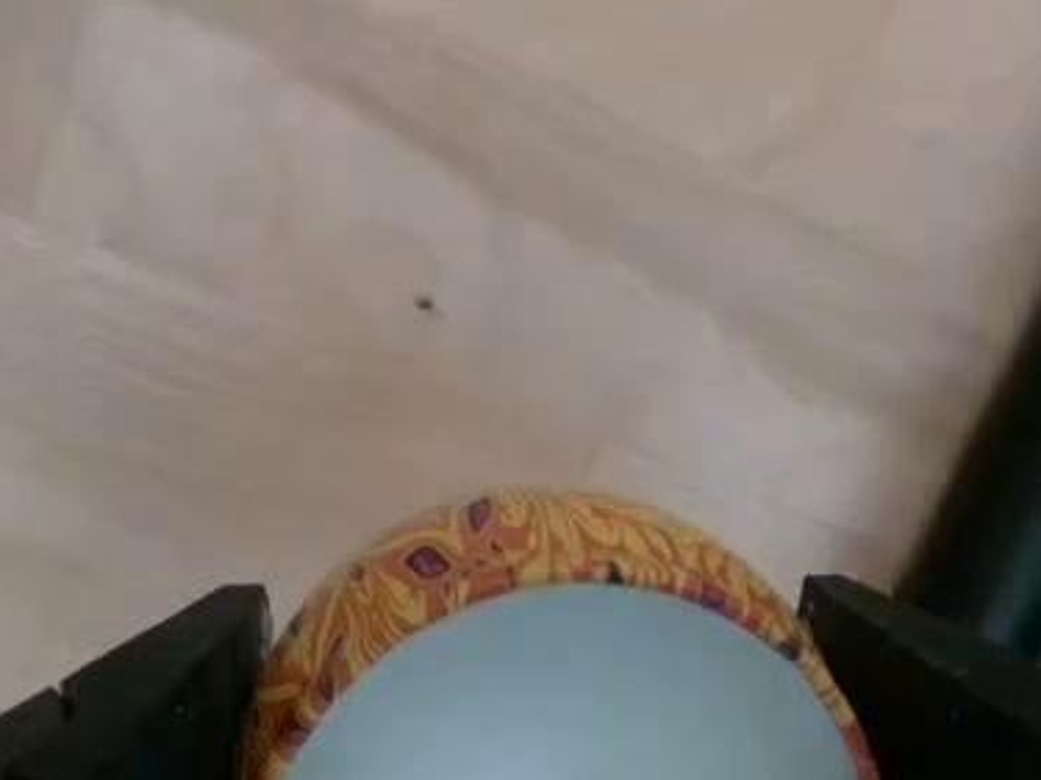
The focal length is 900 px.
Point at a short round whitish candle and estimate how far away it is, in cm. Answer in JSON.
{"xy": [562, 770], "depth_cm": 7.8}
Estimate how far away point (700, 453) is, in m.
0.153
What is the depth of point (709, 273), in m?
0.147
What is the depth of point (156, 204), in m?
0.133
